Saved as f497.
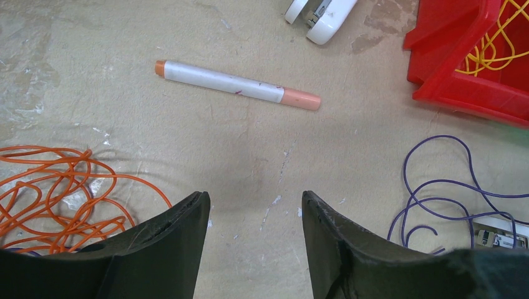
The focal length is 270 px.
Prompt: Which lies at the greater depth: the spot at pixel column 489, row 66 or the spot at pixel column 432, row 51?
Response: the spot at pixel column 489, row 66

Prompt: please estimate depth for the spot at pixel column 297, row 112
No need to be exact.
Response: about 21 cm

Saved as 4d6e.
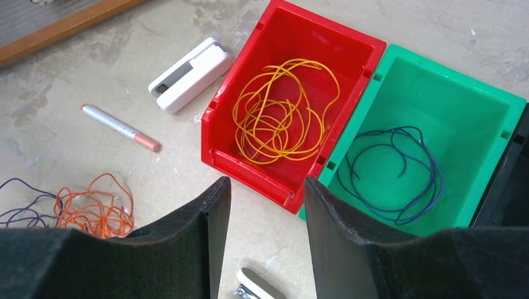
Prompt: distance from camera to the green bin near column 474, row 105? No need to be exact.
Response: about 24 cm

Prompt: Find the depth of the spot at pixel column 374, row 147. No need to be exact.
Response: about 30 cm

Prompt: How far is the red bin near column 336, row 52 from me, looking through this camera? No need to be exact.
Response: about 27 cm

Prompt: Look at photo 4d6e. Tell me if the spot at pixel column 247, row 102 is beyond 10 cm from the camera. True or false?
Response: true

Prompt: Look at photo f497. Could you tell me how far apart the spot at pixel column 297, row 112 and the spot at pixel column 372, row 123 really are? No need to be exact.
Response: about 7 cm

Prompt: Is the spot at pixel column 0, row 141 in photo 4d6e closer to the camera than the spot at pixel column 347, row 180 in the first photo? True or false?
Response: false

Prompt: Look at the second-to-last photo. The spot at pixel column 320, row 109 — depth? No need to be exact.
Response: about 22 cm

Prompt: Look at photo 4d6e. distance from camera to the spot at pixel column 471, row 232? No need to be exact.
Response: about 3 cm

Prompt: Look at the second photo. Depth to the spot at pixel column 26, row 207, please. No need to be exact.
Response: about 35 cm

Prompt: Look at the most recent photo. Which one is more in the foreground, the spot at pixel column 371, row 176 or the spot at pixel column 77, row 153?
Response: the spot at pixel column 371, row 176

